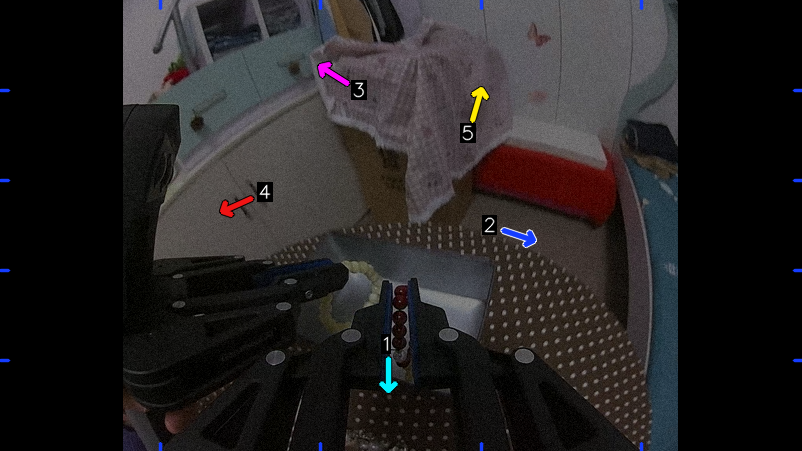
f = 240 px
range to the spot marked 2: 1073 mm
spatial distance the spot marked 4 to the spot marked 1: 760 mm
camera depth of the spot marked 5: 844 mm
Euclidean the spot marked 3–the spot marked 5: 650 mm
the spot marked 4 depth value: 633 mm
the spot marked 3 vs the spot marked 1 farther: The spot marked 3
